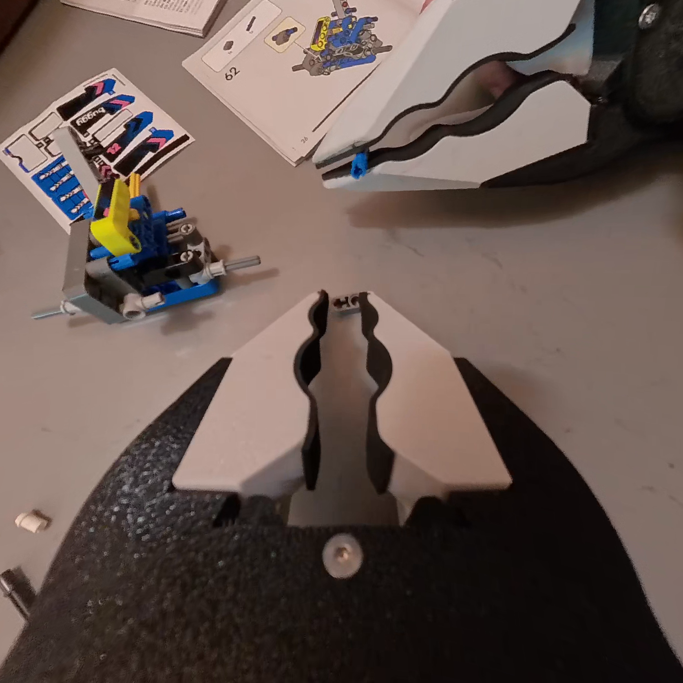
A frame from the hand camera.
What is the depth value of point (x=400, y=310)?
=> 0.159 meters or so.
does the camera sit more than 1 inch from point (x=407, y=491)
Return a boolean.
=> True
